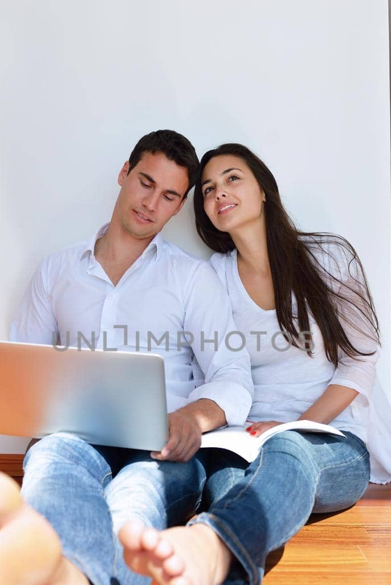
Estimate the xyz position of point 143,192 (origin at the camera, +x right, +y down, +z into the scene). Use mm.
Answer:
(-152, -287, 1971)

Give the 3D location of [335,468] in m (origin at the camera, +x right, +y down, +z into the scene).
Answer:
(0.33, 0.42, 1.58)

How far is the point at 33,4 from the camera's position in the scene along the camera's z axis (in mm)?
2445

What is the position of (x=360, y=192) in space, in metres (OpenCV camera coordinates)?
(0.56, -0.34, 2.33)

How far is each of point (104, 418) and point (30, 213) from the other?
122 centimetres

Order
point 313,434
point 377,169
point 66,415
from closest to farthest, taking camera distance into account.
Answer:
point 66,415 < point 313,434 < point 377,169

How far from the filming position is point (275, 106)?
7.73 ft

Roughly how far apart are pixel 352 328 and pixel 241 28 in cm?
114

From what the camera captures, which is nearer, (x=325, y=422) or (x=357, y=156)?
(x=325, y=422)

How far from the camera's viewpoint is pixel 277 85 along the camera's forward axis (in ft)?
7.75

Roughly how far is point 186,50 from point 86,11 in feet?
1.26

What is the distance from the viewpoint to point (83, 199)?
2.37 m

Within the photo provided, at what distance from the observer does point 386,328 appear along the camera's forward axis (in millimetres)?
2355

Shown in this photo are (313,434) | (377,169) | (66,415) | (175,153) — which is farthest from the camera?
(377,169)

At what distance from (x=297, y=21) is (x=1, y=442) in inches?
70.9

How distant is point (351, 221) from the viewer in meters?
2.33

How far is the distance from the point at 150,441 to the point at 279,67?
1.52 m

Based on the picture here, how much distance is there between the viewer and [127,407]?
131cm

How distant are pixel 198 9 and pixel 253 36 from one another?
8.5 inches

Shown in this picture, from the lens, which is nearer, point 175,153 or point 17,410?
point 17,410

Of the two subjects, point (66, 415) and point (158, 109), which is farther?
point (158, 109)

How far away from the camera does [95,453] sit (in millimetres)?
1436

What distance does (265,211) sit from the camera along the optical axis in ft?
6.76
